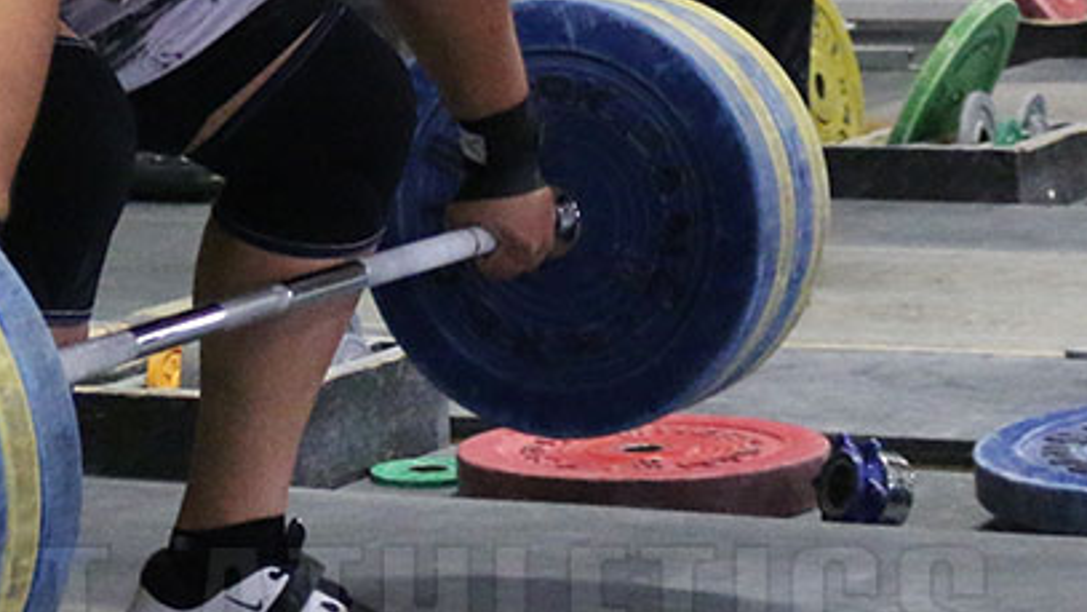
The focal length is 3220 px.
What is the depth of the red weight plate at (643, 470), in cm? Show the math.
Edge pixels: (458, 444), (822, 470)
Physical span ≈ 34.4 cm
Span in pixels = √((822 - 458)² + (470 - 444)²) = 365 px
Depth = focal length × physical span / span in pixels = 3220 × 34.4 / 365 = 303.5 cm
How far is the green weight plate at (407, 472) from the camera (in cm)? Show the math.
Edge pixels: (369, 471), (457, 471)
Physical span ≈ 8.9 cm
Span in pixels = 457 - 369 = 88 px
Depth = focal length × physical span / span in pixels = 3220 × 8.9 / 88 = 325.7 cm
